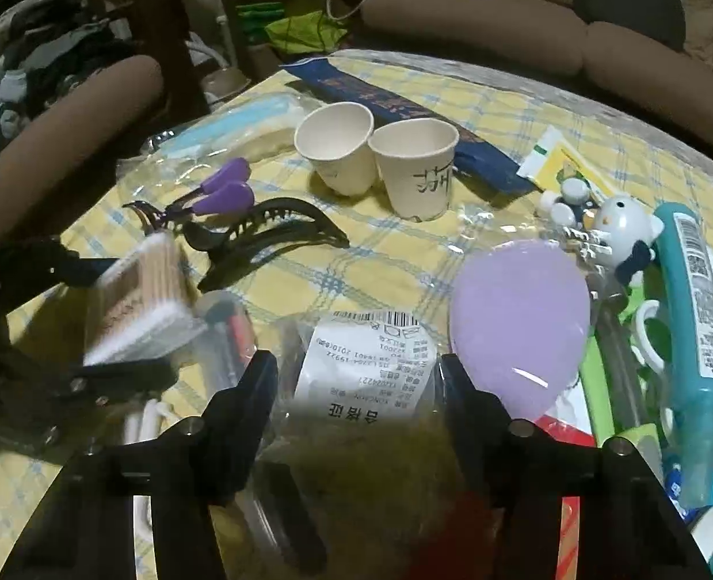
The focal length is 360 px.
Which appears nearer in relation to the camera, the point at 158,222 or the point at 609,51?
the point at 158,222

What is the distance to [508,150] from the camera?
0.761 feet

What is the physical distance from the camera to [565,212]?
0.169 metres

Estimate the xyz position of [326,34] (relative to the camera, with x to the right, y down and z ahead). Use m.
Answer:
(-0.101, -0.847, 0.956)

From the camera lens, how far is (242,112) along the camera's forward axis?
246mm

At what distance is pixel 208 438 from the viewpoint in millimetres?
75

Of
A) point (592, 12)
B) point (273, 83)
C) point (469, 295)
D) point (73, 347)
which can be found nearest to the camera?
point (469, 295)

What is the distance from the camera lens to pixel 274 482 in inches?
4.95

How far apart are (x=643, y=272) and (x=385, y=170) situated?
0.159 meters

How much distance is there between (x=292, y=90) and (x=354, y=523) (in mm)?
366

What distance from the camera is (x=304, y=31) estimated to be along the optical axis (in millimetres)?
956

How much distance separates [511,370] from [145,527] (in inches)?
6.81

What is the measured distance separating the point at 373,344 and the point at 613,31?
1.083 meters

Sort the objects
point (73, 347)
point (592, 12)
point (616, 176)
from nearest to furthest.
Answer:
point (73, 347)
point (616, 176)
point (592, 12)

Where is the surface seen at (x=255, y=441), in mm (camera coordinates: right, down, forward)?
(-28, 42, 89)

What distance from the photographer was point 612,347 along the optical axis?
134 mm

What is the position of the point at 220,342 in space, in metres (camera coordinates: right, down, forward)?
(-0.065, 0.026, 0.160)

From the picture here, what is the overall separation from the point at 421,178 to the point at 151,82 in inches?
29.38

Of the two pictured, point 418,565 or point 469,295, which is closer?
point 418,565

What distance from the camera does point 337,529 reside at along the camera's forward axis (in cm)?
11.5

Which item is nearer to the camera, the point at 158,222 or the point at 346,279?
the point at 346,279

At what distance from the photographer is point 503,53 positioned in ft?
2.122

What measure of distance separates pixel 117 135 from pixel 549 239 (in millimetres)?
795
